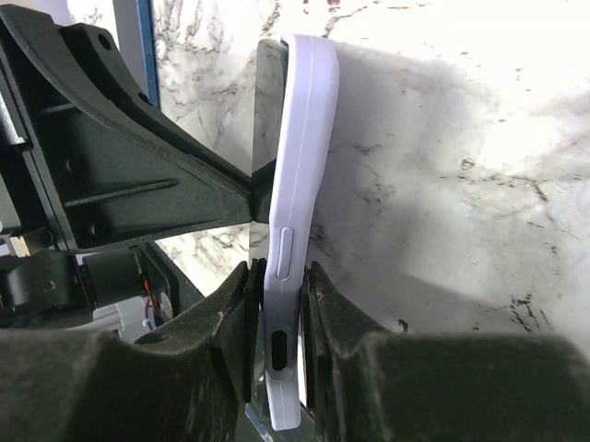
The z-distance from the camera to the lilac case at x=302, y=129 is 9 centimeters.
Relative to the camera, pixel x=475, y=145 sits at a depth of 10 centimeters.
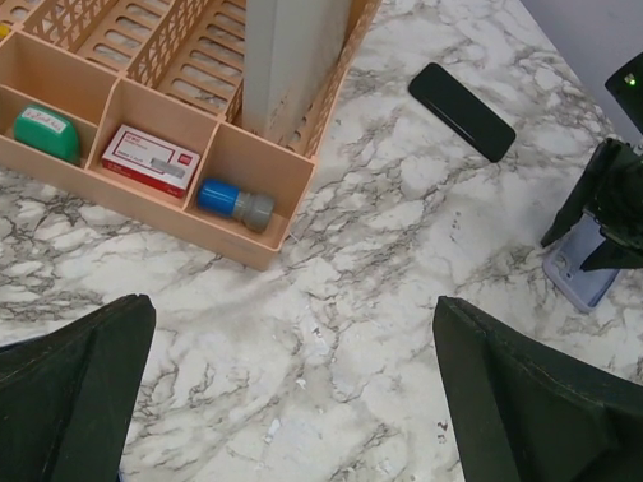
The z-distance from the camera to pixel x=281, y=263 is 45 centimeters.
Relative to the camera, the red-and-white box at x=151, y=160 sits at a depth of 40 centimeters.
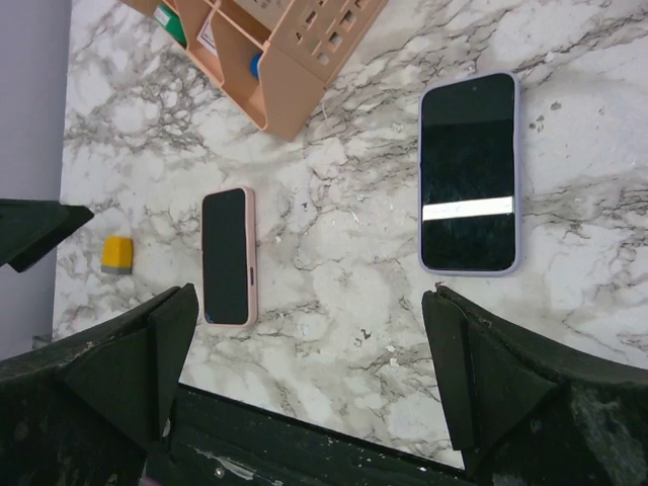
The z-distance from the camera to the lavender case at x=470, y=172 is 30 centimeters.
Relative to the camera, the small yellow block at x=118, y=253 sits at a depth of 53 centimeters.
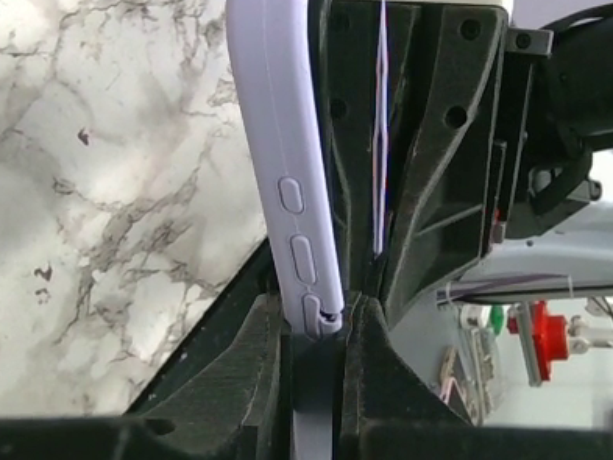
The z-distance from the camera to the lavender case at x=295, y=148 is 10 centimeters.
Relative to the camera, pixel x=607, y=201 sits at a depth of 37 centimeters.
